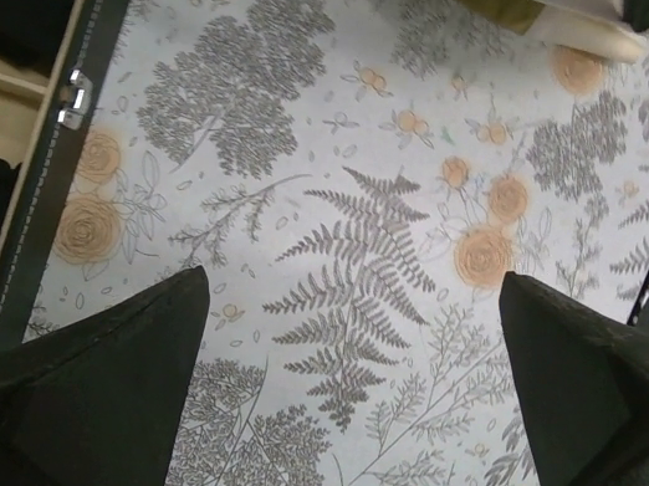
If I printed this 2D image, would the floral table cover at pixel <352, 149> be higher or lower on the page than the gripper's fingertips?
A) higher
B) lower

A) higher

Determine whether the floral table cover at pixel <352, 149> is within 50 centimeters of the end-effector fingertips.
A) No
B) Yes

B) Yes

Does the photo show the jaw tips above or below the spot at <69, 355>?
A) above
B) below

A) above

